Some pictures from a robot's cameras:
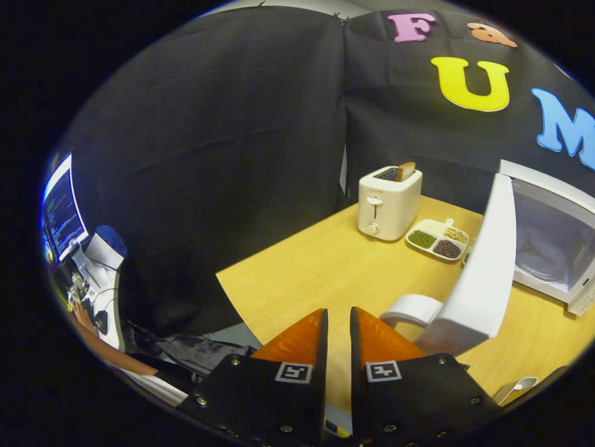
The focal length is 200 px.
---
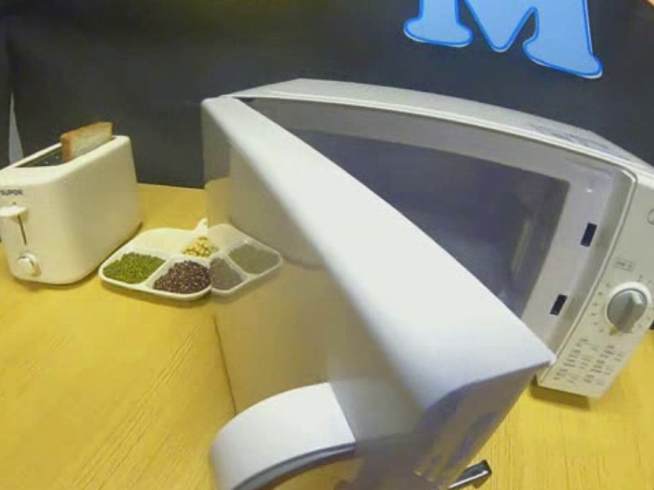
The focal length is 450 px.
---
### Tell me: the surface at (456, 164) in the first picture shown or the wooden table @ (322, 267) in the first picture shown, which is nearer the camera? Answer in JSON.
{"estimate": "wooden table @ (322, 267) in the first picture shown"}

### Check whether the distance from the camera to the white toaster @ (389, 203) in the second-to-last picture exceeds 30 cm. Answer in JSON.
{"estimate": true}

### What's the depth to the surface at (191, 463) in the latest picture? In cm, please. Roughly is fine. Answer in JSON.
{"estimate_cm": 28}

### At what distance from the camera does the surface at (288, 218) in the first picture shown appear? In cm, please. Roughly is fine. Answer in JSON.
{"estimate_cm": 94}

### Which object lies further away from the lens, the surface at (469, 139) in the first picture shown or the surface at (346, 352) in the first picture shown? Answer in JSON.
{"estimate": "surface at (469, 139) in the first picture shown"}

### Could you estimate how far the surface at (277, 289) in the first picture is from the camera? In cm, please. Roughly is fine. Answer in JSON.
{"estimate_cm": 41}

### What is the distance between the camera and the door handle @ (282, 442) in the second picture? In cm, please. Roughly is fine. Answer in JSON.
{"estimate_cm": 10}

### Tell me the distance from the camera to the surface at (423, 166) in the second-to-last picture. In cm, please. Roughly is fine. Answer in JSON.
{"estimate_cm": 69}

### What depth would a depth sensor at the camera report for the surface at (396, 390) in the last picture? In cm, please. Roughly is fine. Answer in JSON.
{"estimate_cm": 9}

